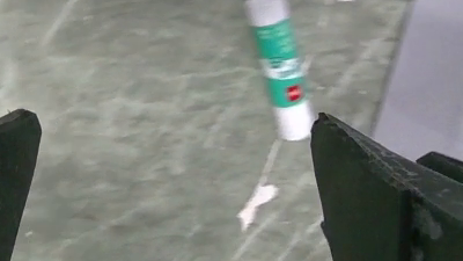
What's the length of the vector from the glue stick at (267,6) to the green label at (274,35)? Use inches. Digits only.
0.6
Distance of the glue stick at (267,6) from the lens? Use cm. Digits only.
25.4
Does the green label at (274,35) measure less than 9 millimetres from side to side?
No
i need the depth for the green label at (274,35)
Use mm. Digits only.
256
